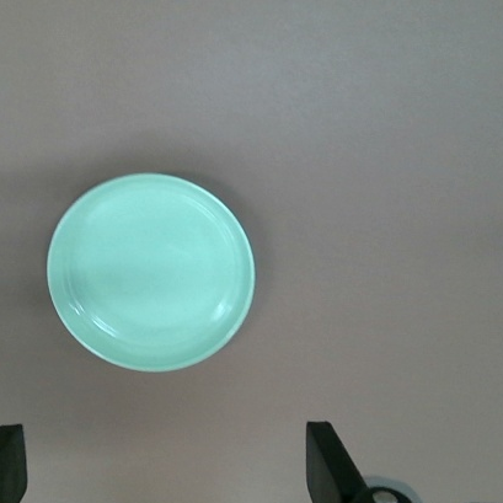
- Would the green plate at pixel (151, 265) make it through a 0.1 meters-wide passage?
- no
